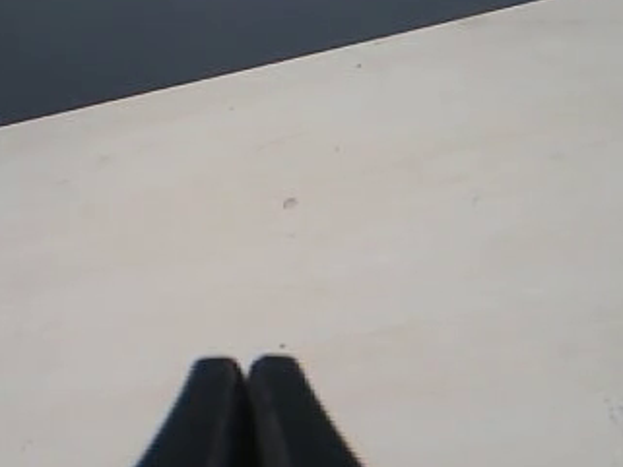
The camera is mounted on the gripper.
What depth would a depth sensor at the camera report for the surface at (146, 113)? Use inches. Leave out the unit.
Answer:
26.7
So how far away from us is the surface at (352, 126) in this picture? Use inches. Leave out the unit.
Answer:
23.2
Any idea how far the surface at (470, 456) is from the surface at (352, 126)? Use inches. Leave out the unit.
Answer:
10.8
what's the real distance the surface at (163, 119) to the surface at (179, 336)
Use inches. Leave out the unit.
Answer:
9.7
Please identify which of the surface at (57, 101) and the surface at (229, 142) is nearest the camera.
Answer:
surface at (229, 142)
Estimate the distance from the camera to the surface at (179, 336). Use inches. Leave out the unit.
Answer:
17.9
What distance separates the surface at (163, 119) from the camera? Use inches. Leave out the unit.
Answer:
26.0
